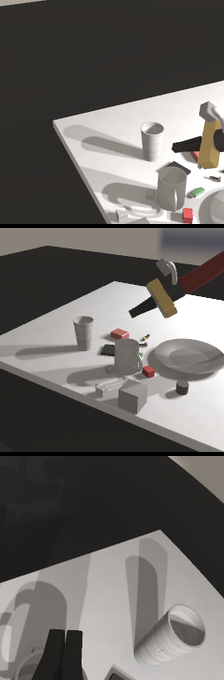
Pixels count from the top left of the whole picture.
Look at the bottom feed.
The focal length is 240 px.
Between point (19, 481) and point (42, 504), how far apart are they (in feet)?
0.516

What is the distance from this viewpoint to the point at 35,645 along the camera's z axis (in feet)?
1.032

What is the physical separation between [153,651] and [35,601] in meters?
0.191

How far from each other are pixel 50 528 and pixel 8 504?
0.871 ft

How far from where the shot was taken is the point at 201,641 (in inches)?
12.44

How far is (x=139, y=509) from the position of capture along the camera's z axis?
2.331 meters

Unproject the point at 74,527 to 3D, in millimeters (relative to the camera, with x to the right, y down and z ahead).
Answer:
(-264, -287, 1711)

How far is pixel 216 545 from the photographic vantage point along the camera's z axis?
8.701ft

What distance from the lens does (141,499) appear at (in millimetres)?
2524

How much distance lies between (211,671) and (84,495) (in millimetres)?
1878

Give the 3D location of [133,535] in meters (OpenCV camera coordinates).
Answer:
(0.176, -0.263, 1.982)

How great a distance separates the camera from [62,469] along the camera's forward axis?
2.374 ft

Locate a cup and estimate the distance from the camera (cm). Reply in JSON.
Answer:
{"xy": [166, 640], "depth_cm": 31.0}

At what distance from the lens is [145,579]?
1.675ft

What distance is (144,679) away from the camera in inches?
14.03
